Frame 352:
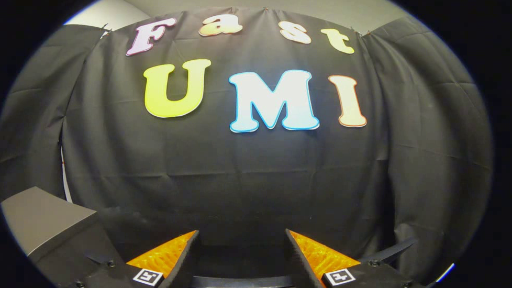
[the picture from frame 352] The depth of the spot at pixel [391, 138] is 626 mm.
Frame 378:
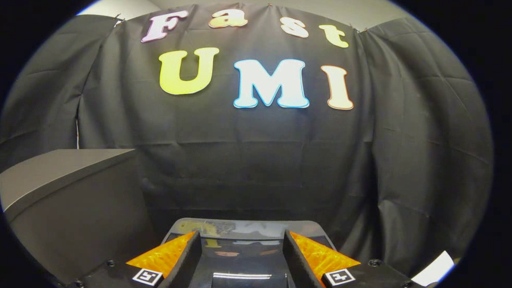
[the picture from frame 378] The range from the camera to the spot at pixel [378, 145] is 718 mm.
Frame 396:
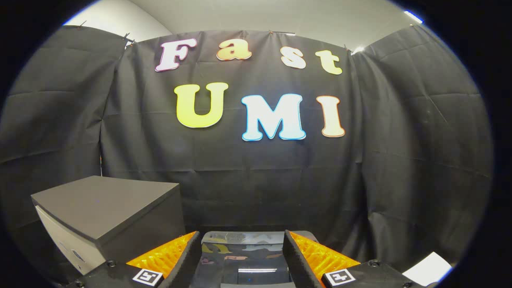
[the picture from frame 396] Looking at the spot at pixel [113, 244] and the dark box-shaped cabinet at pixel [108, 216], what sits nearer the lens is the spot at pixel [113, 244].
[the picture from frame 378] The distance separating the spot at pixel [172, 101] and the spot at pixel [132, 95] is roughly 238 mm.
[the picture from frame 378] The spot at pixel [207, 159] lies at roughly 778 mm from the camera.
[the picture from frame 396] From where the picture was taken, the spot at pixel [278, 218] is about 907 mm away.
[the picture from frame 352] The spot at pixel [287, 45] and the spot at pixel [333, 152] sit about 623 mm from each other.
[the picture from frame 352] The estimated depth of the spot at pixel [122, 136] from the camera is 589 mm.
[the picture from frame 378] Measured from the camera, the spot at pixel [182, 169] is 771 mm away.
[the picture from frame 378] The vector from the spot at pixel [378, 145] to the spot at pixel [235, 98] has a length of 754 mm.
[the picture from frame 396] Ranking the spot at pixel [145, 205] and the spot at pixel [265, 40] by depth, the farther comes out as the spot at pixel [265, 40].
